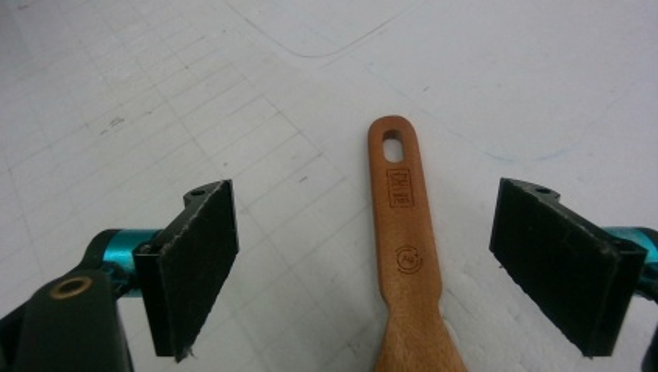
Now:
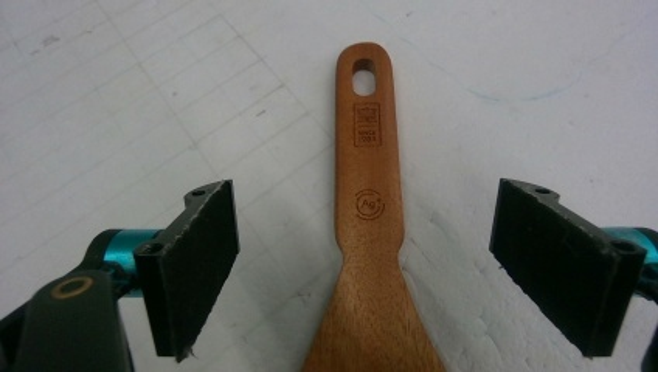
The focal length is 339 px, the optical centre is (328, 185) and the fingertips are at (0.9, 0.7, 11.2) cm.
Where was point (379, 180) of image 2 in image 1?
[415, 237]
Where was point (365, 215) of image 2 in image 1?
[406, 269]
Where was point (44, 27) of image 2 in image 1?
[111, 110]
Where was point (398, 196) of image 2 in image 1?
[433, 251]
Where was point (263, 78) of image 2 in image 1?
[302, 148]
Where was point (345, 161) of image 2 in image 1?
[383, 221]
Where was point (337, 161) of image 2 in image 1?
[376, 221]
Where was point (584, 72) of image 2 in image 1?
[585, 133]
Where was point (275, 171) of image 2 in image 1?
[319, 231]
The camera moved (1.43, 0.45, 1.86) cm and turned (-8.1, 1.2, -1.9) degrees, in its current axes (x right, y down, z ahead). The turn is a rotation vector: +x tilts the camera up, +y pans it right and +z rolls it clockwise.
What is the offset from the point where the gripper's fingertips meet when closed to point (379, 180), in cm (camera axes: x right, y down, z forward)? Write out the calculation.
Match in image 1: (415, 237)
Lens distortion: small
Without the rotation = (415, 237) rotated by (8.1, -1.2, 1.9) degrees = (406, 191)
Parallax in x = 406 - 379 = 27 px
Pixels from centre = 406 - 328 = 78 px
Depth = (focal length * move right - pixels from centre * move ahead) / parallax = (339 * 1.43 - 78 * 1.86) / 27 = (484.77 - 145.08) / 27 = 339.69 / 27 = 12.6 cm
Right of the camera = (x - centre x) * depth / focal length = (379 - 328) * 12.6 / 339 = 1.9 cm
Down from the camera = (y - centre y) * depth / focal length = (180 - 185) * 12.6 / 339 = -0.2 cm
Offset = (right, down, depth) - fingertips = (1.9, -0.2, 12.6) - (0.9, 0.7, 11.2) = (1.0, -0.9, 1.4) cm
Would the fingertips close on that exact spot? no
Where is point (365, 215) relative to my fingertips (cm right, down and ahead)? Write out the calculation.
Match in image 1: (406, 269)
Lens distortion: small
Without the rotation = (406, 269) rotated by (8.1, -1.2, 1.9) degrees = (395, 222)
Parallax in x = 395 - 365 = 30 px
Pixels from centre = 395 - 328 = 67 px
Depth = (focal length * move right - pixels from centre * move ahead) / parallax = (339 * 1.43 - 67 * 1.86) / 30 = (484.77 - 124.62) / 30 = 360.15 / 30 = 12.0 cm
Right of the camera = (x - centre x) * depth / focal length = (365 - 328) * 12.0 / 339 = 1.3 cm
Down from the camera = (y - centre y) * depth / focal length = (215 - 185) * 12.0 / 339 = 1.1 cm
Offset = (right, down, depth) - fingertips = (1.3, 1.1, 12.0) - (0.9, 0.7, 11.2) = (0.4, 0.4, 0.8) cm
Would the fingertips close on that exact spot? maybe
